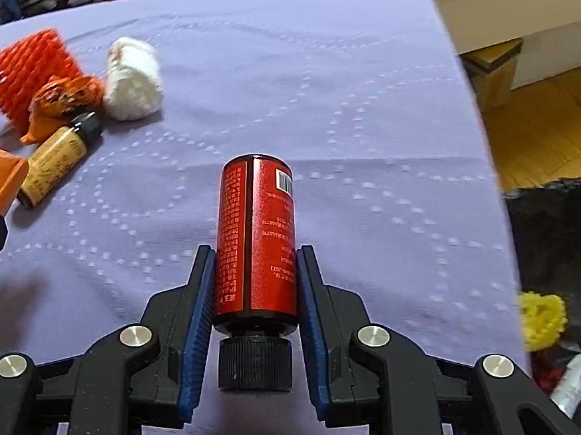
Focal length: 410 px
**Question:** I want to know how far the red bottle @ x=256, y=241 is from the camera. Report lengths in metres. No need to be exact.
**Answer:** 0.11

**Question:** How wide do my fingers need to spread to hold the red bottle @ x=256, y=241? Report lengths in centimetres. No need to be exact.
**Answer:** 2

